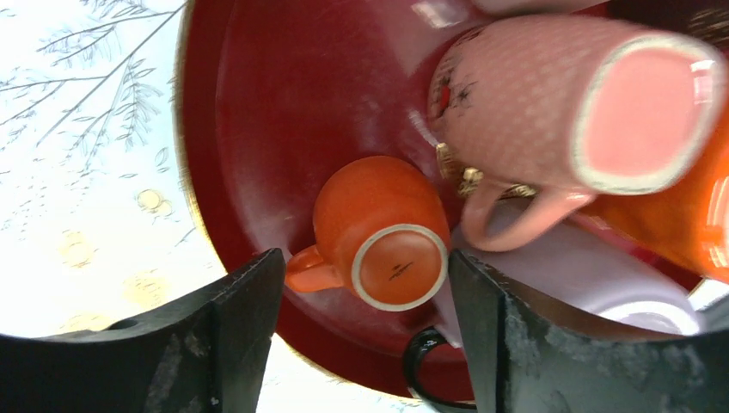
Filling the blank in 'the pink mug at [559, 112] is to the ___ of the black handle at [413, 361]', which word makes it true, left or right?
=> right
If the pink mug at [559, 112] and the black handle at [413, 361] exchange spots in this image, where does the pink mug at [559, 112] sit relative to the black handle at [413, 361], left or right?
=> left
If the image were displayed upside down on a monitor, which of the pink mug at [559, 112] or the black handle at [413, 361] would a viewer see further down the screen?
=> the pink mug
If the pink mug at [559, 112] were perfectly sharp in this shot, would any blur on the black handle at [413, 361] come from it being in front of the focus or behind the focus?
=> behind the focus
